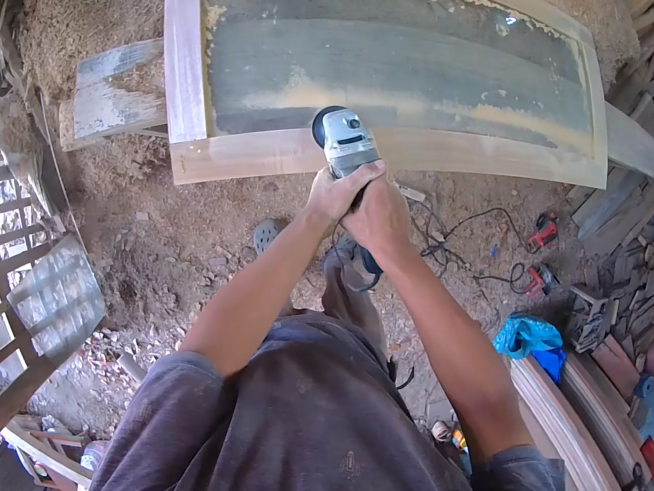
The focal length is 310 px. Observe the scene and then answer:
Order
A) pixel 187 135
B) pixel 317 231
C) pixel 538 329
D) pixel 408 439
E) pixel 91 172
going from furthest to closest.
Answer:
pixel 538 329, pixel 91 172, pixel 187 135, pixel 317 231, pixel 408 439

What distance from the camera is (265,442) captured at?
215 mm

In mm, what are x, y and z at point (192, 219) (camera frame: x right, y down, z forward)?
(-547, -112, 1180)

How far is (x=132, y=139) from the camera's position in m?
0.810

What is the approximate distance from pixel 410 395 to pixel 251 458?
1.753m

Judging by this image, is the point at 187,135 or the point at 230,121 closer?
the point at 187,135

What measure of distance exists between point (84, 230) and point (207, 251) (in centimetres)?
56.8

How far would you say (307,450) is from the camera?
21.7cm

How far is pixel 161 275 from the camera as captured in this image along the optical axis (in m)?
1.248

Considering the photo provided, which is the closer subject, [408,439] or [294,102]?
[408,439]

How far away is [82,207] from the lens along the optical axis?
0.931 meters

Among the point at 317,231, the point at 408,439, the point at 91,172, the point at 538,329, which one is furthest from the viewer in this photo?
the point at 538,329

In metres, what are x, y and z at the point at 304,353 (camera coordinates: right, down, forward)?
(-0.029, 0.147, 0.403)

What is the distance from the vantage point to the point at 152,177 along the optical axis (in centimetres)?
101.8

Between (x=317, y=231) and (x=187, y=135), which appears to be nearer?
(x=317, y=231)

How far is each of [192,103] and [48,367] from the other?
4.174 ft

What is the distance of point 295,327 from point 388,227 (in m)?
0.236

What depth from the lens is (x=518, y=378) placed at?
1.635 m

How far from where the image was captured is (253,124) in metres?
0.909

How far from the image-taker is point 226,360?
1.021ft

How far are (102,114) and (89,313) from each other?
1.267 m

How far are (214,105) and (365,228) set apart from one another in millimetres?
333

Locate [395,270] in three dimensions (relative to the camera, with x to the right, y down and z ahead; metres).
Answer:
(0.088, 0.031, 0.391)
